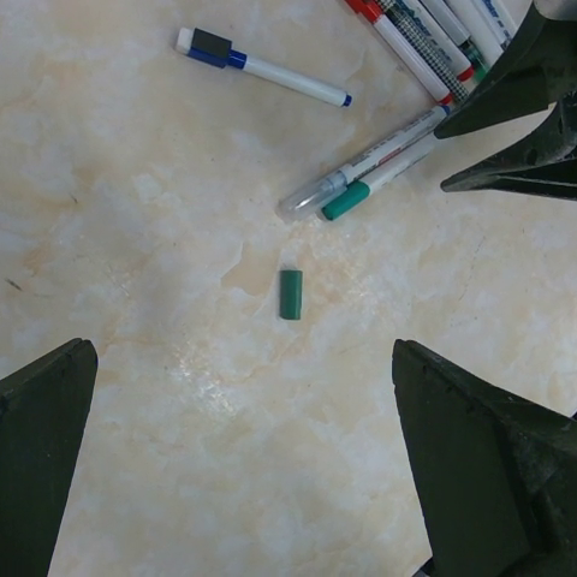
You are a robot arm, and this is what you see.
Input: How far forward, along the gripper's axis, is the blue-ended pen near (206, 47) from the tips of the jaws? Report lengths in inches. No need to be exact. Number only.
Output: 8
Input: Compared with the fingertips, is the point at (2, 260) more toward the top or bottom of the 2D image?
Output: top
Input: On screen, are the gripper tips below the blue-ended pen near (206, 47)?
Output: yes
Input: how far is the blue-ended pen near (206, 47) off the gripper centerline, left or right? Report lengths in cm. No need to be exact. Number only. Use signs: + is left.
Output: +2
